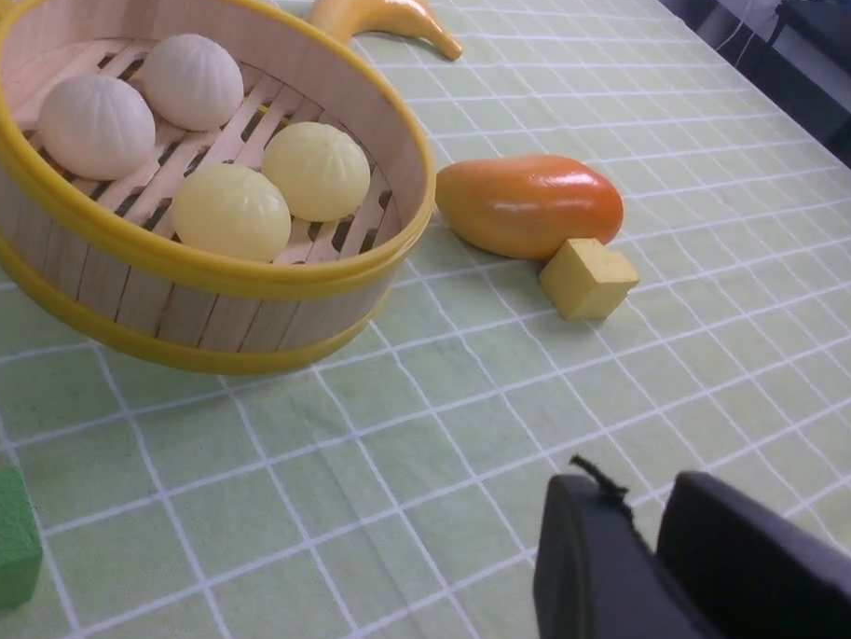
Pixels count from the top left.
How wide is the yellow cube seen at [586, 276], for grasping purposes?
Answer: about 4.9 cm
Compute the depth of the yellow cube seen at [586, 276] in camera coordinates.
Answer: about 48.7 cm
